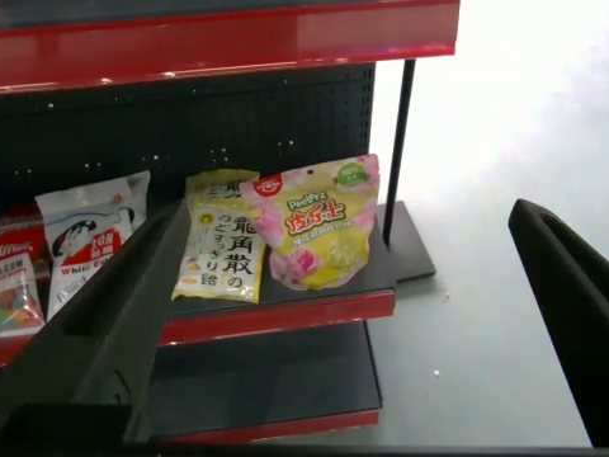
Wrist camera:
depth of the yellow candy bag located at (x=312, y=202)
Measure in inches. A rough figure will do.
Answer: The depth is 21 inches.
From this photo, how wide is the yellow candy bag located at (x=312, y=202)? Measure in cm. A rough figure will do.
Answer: My estimate is 15 centimetres.
